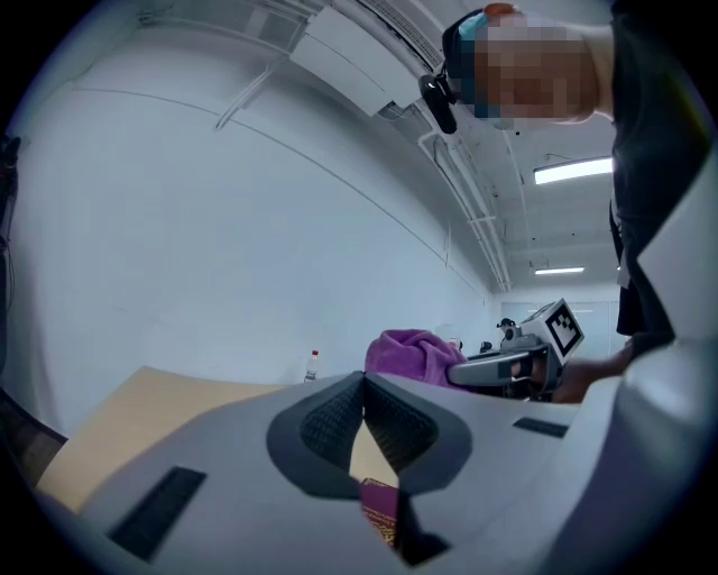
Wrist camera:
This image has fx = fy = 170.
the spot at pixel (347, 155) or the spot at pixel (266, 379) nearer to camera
the spot at pixel (266, 379)
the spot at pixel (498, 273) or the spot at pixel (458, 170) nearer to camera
the spot at pixel (458, 170)
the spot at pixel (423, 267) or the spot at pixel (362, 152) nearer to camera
the spot at pixel (362, 152)
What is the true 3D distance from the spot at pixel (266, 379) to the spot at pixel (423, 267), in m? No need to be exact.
1.7 m
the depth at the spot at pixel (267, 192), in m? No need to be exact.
0.8 m
